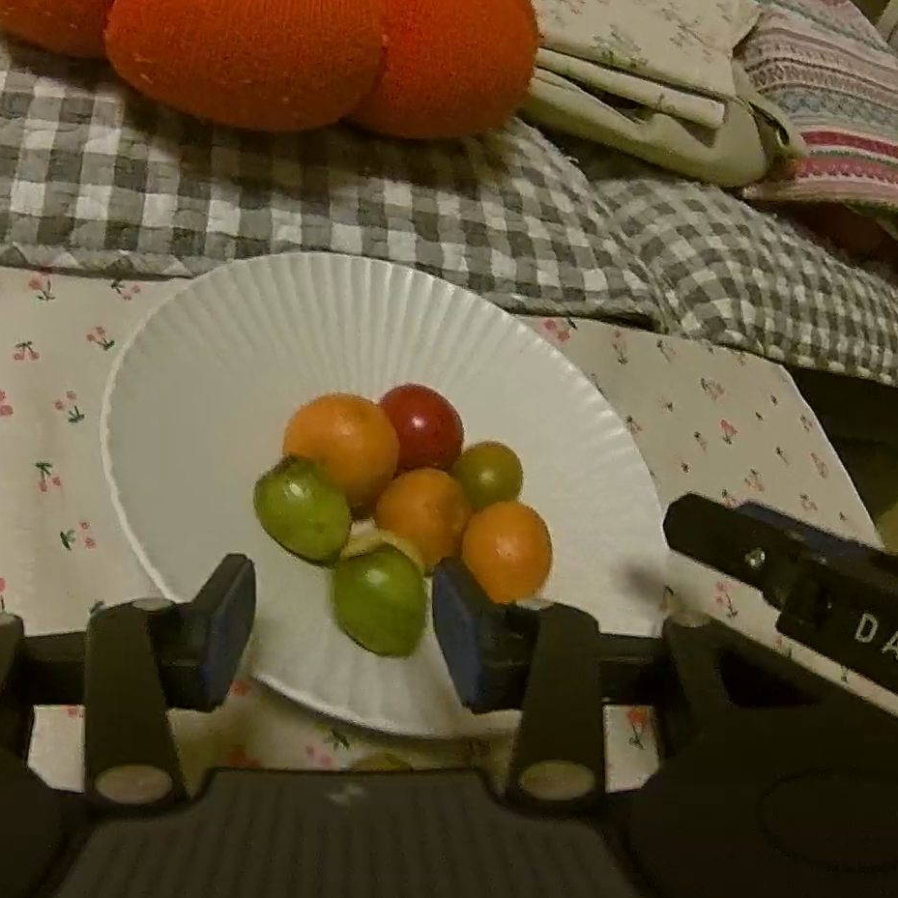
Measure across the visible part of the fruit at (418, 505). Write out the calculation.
Physical size ≈ 3.1 cm
Edge pixels: (391, 482), (460, 540)
Size in pixels = √((460 - 391)² + (540 - 482)²) = 90 px
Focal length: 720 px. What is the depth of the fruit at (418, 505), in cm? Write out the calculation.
Depth = focal length × physical size / size in pixels = 720 × 3.1 / 90 = 24.8 cm
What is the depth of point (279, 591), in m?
0.220
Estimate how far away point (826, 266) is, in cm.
54.3
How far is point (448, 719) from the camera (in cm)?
18.4
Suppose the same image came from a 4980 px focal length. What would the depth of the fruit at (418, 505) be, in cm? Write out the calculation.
Depth = focal length × physical size / size in pixels = 4980 × 3.1 / 90 = 171.5 cm
